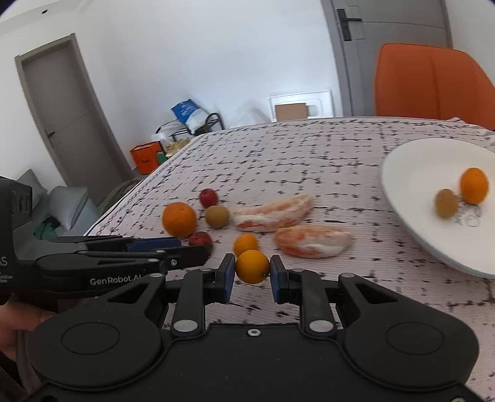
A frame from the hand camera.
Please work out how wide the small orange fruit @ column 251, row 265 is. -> 2.0 cm.
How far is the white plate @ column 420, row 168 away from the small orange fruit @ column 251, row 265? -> 22.0 cm.
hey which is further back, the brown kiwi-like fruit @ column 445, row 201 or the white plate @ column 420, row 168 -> The white plate.
